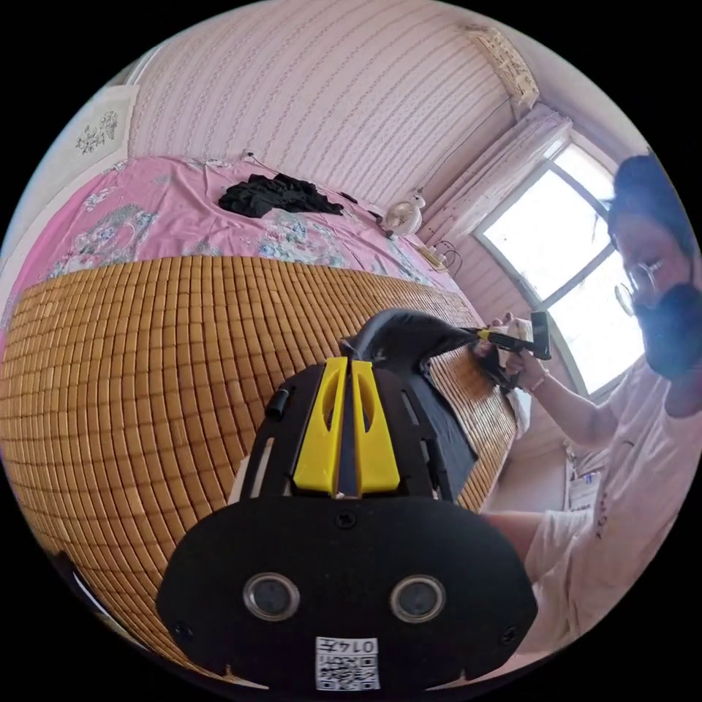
| distance camera to the point at x=208, y=453 | 25.9 centimeters |
| the point at x=266, y=371 distance from viewpoint | 38.7 centimeters |
| the point at x=421, y=189 depth | 184.6 centimeters |
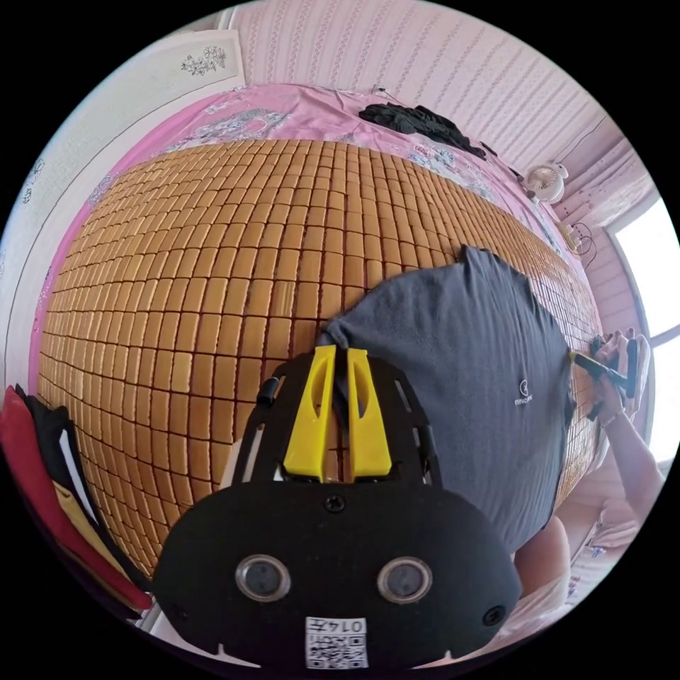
| distance camera to the point at x=491, y=252 | 34.1 centimeters |
| the point at x=384, y=215 distance from viewpoint | 28.9 centimeters |
| the point at x=506, y=230 depth | 40.4 centimeters |
